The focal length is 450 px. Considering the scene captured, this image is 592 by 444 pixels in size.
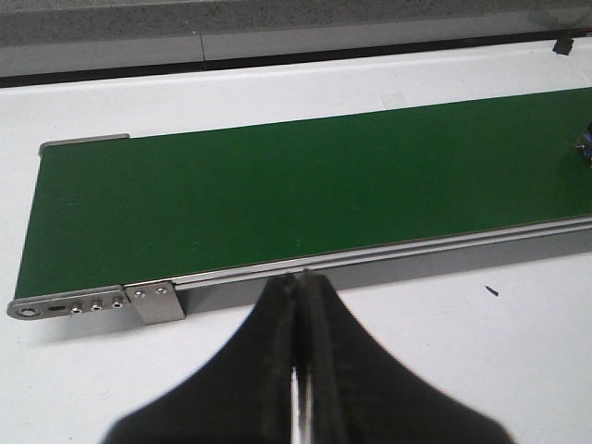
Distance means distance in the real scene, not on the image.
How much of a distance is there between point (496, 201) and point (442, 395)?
36.6 centimetres

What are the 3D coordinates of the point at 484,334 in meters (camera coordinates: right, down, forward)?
(0.162, 0.113, 0.397)

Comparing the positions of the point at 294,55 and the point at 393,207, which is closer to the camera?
the point at 393,207

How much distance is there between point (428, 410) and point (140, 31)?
1.826ft

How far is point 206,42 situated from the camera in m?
0.560

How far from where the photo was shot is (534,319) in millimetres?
407

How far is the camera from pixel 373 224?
1.225ft

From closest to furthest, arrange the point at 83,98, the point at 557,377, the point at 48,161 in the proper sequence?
the point at 557,377, the point at 48,161, the point at 83,98

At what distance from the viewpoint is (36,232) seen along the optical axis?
0.361 metres

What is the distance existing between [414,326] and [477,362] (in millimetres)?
56

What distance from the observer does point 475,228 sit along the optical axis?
374 mm

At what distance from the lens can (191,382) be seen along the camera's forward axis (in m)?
0.068

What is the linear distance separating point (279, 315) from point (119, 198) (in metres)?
0.327

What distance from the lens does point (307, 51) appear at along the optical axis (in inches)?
23.75

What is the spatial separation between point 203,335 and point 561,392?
0.972 ft

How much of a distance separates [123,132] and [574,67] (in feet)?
1.932

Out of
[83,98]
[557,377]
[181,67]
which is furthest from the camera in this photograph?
[181,67]

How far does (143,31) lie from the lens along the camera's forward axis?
20.80 inches

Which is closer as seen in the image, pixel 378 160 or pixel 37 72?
pixel 378 160

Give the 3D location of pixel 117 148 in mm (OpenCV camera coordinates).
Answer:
(-163, -50, 415)

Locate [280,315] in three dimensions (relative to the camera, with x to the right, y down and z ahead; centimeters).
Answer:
(-0.3, 2.2, 9.0)

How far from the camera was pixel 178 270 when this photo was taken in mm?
344
